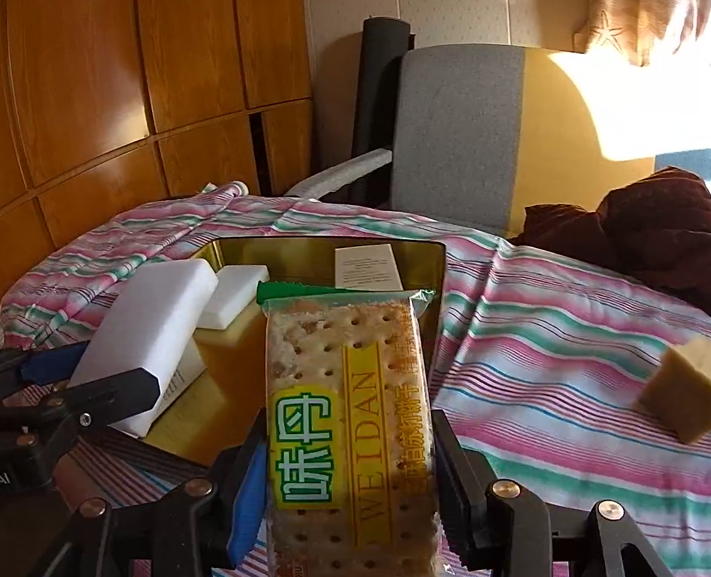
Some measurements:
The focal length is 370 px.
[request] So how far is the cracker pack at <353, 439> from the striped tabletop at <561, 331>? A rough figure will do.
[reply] approx. 29 centimetres
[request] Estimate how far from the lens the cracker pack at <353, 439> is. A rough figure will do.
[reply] approx. 9 centimetres
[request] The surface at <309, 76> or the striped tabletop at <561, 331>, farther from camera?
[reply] the surface at <309, 76>
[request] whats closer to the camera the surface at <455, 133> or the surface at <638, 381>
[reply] the surface at <638, 381>
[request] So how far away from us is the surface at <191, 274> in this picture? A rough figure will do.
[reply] approx. 18 centimetres
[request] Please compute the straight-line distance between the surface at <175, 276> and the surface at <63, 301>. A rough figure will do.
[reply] approx. 40 centimetres
